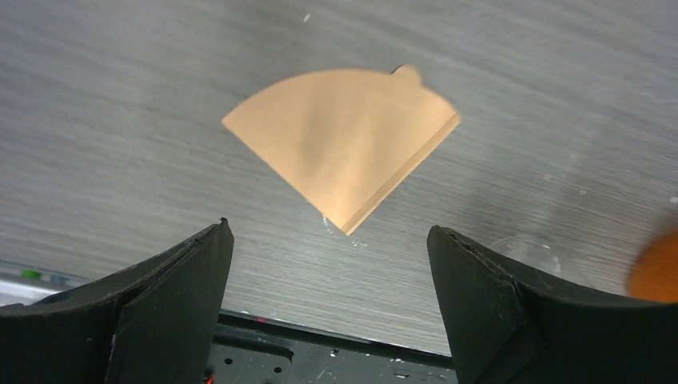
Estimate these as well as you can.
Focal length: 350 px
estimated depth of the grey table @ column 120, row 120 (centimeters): 21.8
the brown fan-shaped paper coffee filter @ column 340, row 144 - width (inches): 3.9
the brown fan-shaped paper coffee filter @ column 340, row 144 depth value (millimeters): 234
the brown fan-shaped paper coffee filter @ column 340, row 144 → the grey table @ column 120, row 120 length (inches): 5.6
